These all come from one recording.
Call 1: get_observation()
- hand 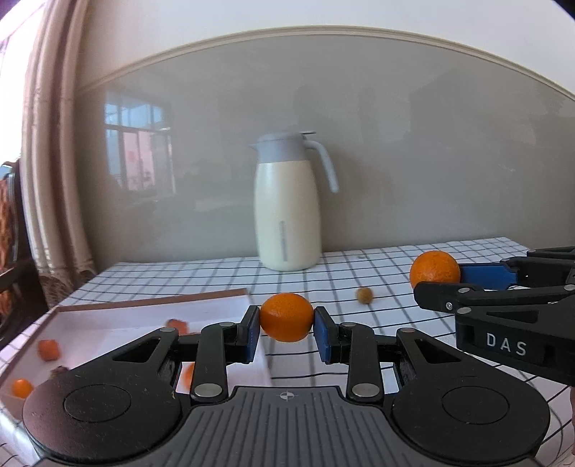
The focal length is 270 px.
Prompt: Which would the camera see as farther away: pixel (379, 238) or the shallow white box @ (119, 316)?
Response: pixel (379, 238)

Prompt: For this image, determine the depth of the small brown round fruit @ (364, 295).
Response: 39.2 centimetres

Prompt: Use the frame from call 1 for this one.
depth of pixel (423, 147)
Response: 57.8 centimetres

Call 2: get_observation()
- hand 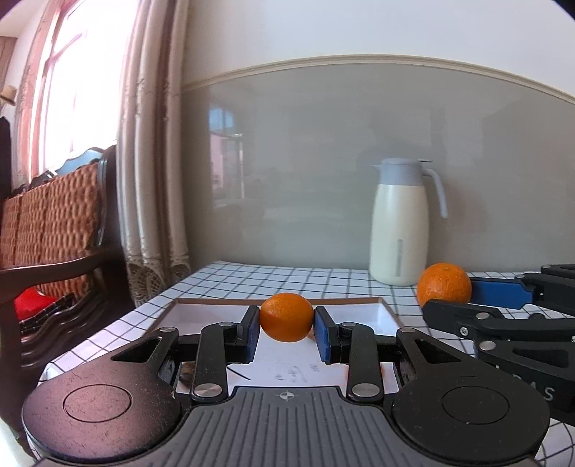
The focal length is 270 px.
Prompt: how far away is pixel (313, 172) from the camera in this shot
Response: 67.1 centimetres

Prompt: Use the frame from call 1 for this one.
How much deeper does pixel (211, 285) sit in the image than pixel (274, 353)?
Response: 20.0 centimetres

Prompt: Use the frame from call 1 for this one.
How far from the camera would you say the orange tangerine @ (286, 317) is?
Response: 14.1 centimetres

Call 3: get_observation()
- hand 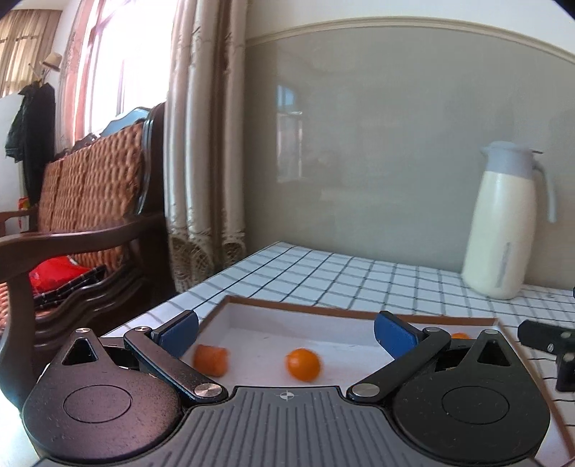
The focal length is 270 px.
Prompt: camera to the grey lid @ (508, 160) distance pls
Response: 31.7 centimetres

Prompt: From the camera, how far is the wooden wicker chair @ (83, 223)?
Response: 82.3 centimetres

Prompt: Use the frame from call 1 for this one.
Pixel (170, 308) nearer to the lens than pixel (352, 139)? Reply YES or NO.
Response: YES

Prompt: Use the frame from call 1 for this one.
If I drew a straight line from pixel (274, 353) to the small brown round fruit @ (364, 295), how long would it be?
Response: 16.6 centimetres

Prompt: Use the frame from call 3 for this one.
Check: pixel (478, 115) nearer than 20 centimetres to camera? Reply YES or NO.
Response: NO

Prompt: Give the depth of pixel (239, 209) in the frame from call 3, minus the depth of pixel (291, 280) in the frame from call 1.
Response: 14.3 centimetres

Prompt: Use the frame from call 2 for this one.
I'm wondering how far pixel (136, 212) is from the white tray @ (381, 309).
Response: 65.9 centimetres

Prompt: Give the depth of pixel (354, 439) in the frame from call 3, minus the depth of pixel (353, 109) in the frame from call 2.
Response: -56.2 centimetres

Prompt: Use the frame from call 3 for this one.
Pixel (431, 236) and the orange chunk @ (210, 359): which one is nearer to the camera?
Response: the orange chunk @ (210, 359)

